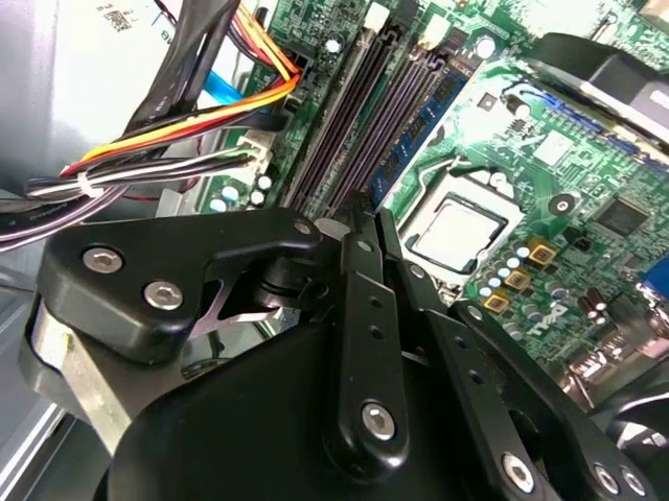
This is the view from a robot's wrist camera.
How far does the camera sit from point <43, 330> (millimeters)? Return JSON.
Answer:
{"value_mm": 76}
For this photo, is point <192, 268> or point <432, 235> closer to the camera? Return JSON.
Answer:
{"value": "point <192, 268>"}
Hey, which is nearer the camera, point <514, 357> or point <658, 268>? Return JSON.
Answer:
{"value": "point <514, 357>"}
